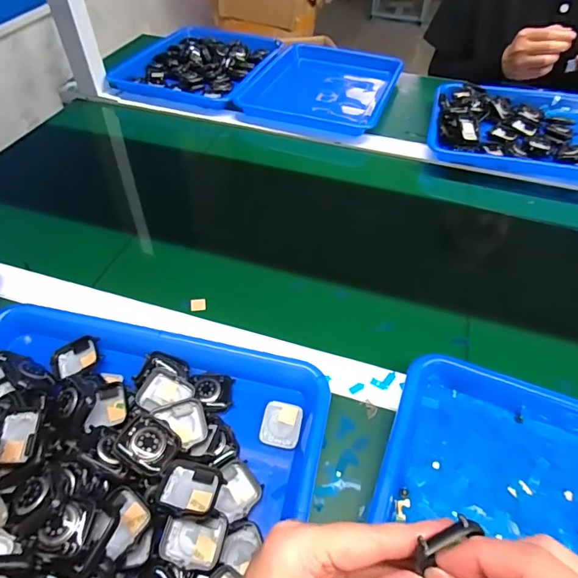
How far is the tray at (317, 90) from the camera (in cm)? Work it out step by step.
Edge pixels: (240, 90), (381, 114)
Real size ~ 27.7 cm
Size in the image = sqrt((381 - 240)**2 + (114 - 90)**2) = 143 px
Focal length ~ 430 px
Distance = focal length * real size / size in the image = 430 * 27.7 / 143 = 83.3 cm
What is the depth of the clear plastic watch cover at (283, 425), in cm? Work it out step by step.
Edge pixels: (286, 403), (276, 448)
Real size ~ 4.0 cm
Size in the image = sqrt((286 - 276)**2 + (448 - 403)**2) = 46 px
Distance = focal length * real size / size in the image = 430 * 4.0 / 46 = 37.4 cm
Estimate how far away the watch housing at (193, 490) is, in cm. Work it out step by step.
Edge pixels: (162, 479), (216, 498)
Real size ~ 4.3 cm
Size in the image = sqrt((216 - 162)**2 + (498 - 479)**2) = 57 px
Distance = focal length * real size / size in the image = 430 * 4.3 / 57 = 32.4 cm
